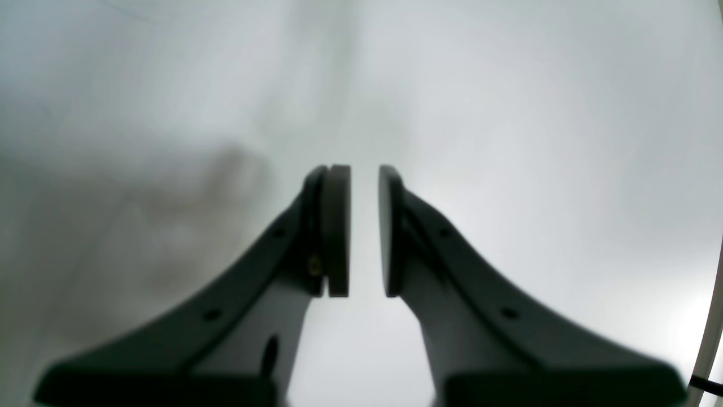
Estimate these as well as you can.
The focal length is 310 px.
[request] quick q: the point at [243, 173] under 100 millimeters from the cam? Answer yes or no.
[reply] No.
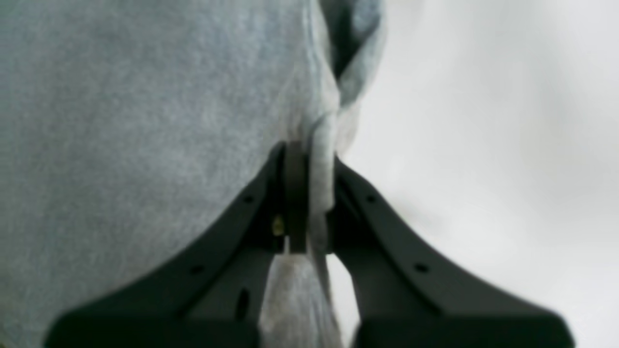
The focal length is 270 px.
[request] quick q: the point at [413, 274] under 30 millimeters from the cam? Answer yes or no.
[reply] No.
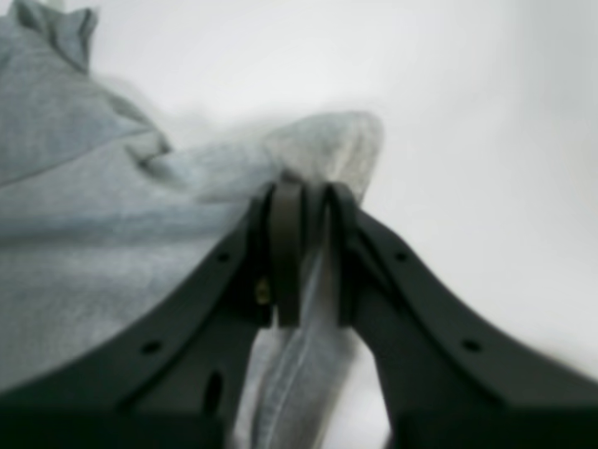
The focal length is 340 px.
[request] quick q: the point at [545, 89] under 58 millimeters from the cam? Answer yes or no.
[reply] No.
